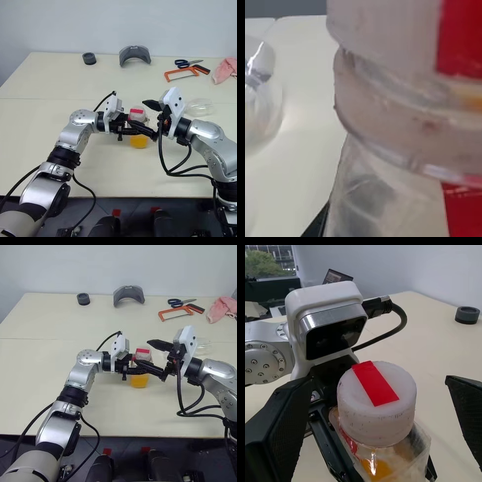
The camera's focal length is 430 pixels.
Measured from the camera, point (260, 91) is 35 centimetres away.
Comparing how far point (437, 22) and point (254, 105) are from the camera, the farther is point (254, 105).
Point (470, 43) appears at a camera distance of 7 centimetres.
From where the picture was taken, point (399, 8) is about 7 centimetres away.
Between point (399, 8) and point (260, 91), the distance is 29 centimetres.
